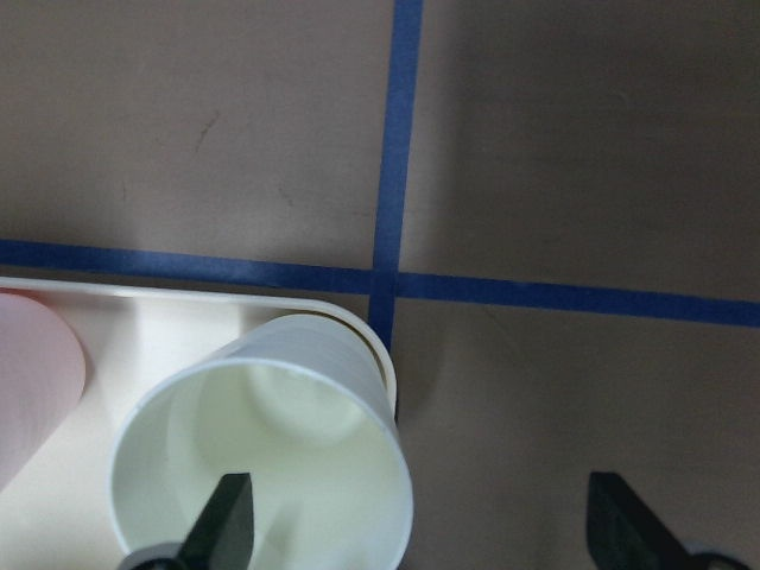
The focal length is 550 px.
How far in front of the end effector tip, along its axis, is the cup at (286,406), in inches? 2.4 in
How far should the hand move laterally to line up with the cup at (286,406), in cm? 5.1 cm to the left
